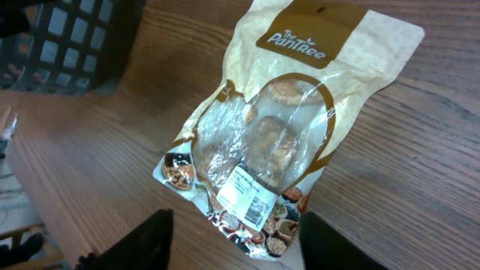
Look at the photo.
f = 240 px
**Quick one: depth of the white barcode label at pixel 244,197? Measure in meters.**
0.210

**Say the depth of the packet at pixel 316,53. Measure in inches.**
7.5

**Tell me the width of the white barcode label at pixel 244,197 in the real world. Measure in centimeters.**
4.5

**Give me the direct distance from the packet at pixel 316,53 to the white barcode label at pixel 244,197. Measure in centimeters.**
13.2

